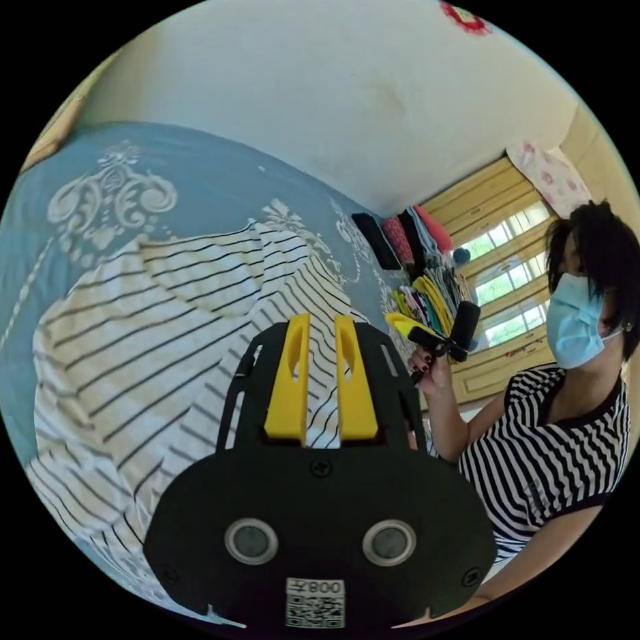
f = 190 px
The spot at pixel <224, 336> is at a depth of 240 mm.
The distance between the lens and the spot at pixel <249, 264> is 319 mm.
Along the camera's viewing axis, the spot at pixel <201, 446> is 159 mm out.
